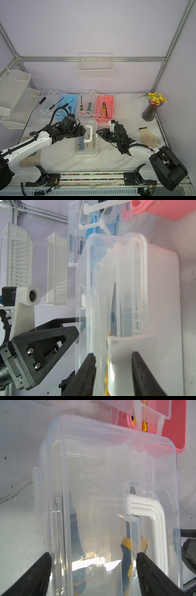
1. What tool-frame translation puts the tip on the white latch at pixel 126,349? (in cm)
1.2 cm right, then 1.0 cm up, then 0.1 cm forward.
